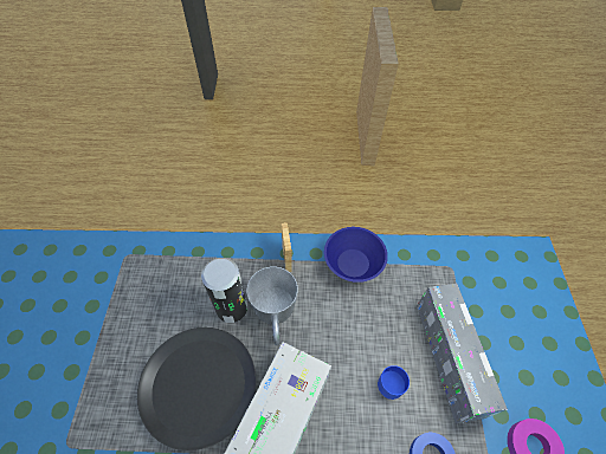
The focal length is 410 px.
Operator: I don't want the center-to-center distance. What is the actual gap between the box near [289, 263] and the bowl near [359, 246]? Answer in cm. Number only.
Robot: 5.7
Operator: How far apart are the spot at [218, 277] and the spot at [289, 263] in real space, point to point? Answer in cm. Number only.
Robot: 15.9
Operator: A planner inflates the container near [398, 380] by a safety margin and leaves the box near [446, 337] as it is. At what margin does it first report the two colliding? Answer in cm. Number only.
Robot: 5.8
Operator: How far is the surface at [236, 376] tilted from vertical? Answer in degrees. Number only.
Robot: 90
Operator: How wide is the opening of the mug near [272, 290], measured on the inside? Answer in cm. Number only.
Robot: 7.7
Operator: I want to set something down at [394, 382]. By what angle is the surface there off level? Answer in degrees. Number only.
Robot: 1
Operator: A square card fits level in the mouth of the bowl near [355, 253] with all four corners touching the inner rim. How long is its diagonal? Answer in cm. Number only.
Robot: 10.2
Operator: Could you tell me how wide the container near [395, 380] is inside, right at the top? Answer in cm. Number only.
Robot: 4.0
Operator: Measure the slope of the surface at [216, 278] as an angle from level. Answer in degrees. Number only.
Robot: 0
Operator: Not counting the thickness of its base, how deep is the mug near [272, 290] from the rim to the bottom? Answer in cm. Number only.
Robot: 6.2
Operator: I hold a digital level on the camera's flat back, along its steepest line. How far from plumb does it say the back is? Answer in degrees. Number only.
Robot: 57
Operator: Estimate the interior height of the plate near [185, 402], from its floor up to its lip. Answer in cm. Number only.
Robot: 1.0
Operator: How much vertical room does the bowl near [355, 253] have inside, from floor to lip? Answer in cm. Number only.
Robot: 3.5
